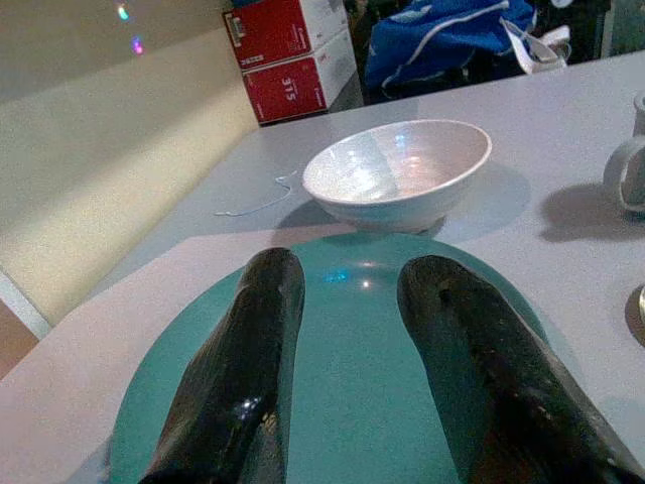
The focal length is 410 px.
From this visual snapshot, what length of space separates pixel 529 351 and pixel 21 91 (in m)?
0.49

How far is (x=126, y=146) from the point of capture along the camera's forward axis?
50.0cm

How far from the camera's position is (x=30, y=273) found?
378 millimetres

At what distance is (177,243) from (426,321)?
413 mm

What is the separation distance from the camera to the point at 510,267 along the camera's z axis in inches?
11.00

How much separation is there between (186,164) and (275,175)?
15.3cm

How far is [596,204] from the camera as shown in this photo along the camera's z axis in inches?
12.28

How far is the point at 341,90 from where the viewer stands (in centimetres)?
85.4

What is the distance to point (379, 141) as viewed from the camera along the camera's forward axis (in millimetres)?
397

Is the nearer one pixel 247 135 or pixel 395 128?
pixel 395 128

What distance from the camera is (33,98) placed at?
1.325 ft

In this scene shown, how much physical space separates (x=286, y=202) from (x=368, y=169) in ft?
0.38

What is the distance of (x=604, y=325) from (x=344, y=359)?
0.477 feet

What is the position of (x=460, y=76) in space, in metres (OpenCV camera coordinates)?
(0.245, -0.293, 0.737)

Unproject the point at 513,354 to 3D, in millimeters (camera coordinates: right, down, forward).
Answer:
(29, 18, 62)

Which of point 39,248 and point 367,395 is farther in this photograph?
point 39,248

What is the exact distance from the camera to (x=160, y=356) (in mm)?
258

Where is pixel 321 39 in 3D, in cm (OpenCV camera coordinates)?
(-0.5, -37.6, 77.3)

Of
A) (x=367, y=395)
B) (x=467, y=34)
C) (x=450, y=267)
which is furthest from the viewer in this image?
(x=467, y=34)

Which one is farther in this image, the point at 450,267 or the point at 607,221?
the point at 607,221

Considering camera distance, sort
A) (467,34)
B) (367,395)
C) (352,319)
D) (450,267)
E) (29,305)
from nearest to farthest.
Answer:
(450,267), (367,395), (352,319), (29,305), (467,34)

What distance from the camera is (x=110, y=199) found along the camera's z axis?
0.47 m

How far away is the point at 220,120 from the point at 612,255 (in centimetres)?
60.9
